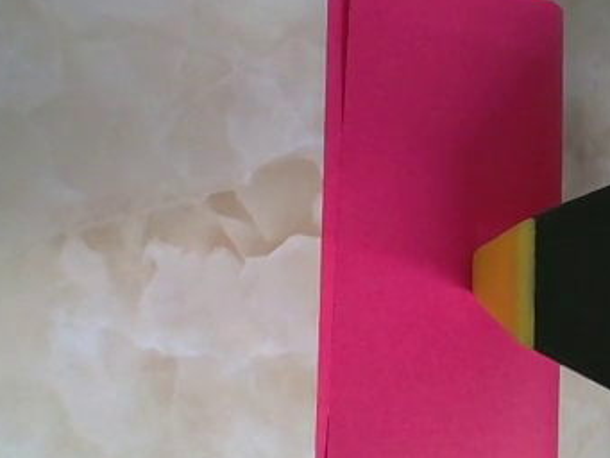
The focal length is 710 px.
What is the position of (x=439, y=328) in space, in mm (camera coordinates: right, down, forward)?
(44, 32, 231)

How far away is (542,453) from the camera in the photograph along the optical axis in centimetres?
24.2

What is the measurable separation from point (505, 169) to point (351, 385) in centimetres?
9.0

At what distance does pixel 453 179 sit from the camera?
0.236m

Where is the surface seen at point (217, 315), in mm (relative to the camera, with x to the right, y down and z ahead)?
(-24, 24, 196)

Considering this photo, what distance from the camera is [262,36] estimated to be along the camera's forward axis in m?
0.207

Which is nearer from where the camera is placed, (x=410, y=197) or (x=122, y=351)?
(x=122, y=351)

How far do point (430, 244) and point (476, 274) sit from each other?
1.8 cm

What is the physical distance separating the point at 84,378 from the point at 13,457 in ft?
0.078

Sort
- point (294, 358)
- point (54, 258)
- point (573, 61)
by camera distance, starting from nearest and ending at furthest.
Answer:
point (54, 258)
point (294, 358)
point (573, 61)

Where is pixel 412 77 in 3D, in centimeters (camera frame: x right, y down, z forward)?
(3.5, -5.0, 23.3)

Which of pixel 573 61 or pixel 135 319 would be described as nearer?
pixel 135 319

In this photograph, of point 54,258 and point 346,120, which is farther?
point 346,120

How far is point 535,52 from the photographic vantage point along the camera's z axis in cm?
24.9

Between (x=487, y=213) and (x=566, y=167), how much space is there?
0.233ft

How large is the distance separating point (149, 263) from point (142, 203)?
1.6 centimetres

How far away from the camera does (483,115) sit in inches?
9.47

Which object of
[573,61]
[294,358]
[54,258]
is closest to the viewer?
[54,258]

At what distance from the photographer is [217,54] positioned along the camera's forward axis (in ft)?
0.650

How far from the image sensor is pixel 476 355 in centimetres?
23.5

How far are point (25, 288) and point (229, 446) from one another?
72 mm

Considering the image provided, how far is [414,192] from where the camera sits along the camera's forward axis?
0.231m

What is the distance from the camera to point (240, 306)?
200 millimetres
